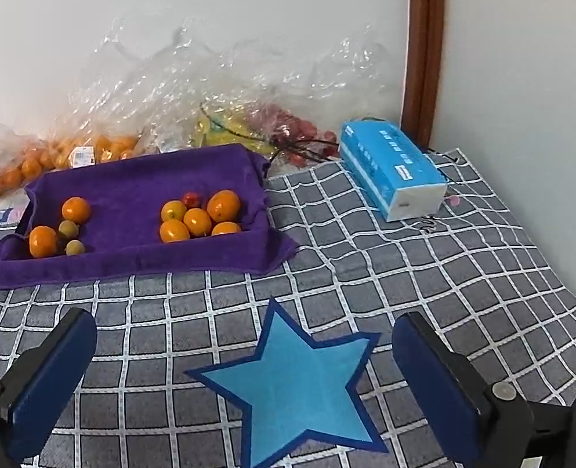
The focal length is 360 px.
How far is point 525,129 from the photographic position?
44.2cm

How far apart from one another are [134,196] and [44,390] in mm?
450

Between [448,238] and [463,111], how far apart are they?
0.322 metres

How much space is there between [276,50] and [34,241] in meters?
0.505

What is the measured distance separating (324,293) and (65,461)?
286mm

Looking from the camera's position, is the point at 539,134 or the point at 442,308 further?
the point at 539,134

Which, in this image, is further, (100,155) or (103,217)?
(100,155)

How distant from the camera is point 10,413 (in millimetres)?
52

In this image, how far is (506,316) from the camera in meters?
0.316

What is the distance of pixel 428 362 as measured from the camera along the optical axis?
0.089 meters

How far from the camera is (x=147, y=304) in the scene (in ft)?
1.121

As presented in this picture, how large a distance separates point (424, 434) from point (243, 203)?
0.337 metres

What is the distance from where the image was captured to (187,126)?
20.55 inches

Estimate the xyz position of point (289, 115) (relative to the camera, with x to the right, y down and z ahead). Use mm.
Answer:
(5, -188, 550)

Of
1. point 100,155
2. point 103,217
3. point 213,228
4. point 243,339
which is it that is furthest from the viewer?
point 100,155

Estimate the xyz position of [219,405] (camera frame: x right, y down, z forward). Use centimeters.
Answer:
(-5.2, 14.0, 26.4)

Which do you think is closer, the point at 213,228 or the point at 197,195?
the point at 213,228

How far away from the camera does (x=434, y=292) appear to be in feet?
1.151

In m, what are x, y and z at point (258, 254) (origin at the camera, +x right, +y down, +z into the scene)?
(-0.030, 0.022, 0.375)

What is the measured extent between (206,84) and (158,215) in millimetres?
219

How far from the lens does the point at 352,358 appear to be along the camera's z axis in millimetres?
298

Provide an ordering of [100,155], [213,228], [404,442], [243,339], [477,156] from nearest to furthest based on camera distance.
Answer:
1. [404,442]
2. [243,339]
3. [213,228]
4. [100,155]
5. [477,156]

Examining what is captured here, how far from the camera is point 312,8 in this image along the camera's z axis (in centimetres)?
54.9
